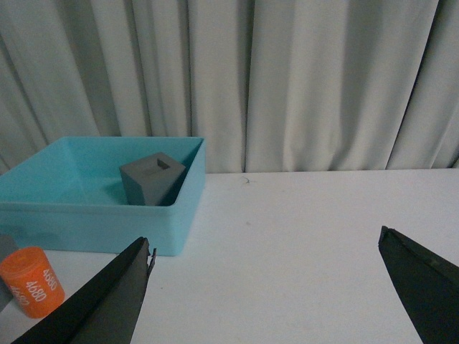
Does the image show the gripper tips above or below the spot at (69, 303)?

above

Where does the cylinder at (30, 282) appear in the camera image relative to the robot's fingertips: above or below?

below

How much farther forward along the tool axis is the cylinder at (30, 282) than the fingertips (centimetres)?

14.8cm

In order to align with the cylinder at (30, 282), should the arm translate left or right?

left

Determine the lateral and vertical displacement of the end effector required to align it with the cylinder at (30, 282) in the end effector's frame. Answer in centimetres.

left: 24.3cm; down: 20.5cm

